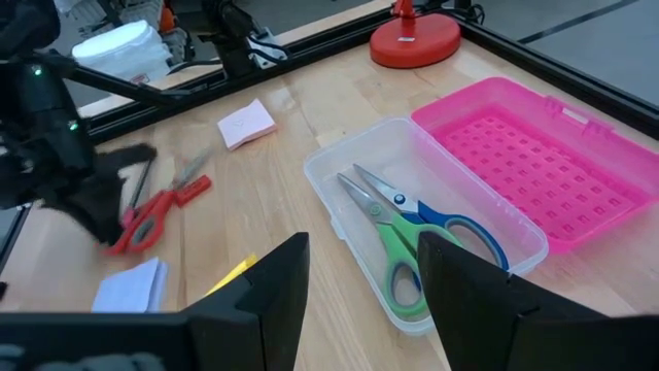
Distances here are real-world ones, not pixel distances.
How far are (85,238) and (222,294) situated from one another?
0.445m

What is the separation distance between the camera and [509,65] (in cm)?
46.4

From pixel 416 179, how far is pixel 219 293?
0.312m

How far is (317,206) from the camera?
36.3cm

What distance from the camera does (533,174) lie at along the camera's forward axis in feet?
1.053

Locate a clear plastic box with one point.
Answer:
(355, 165)

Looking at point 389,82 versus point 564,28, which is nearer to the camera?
point 389,82

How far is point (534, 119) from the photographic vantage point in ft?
1.188

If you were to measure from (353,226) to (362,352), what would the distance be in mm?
119

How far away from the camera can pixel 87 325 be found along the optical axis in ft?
0.115

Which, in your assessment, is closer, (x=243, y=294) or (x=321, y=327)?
(x=243, y=294)

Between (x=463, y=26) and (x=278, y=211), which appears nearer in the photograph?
(x=278, y=211)

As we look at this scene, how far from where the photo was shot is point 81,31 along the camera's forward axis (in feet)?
6.717

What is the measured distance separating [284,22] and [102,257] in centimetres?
304.3

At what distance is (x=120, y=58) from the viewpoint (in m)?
1.784

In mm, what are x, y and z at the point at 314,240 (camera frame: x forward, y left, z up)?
(334, 17, -54)

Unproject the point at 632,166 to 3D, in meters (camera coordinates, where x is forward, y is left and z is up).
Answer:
(0.293, -0.268, 0.018)

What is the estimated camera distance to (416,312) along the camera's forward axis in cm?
25.7
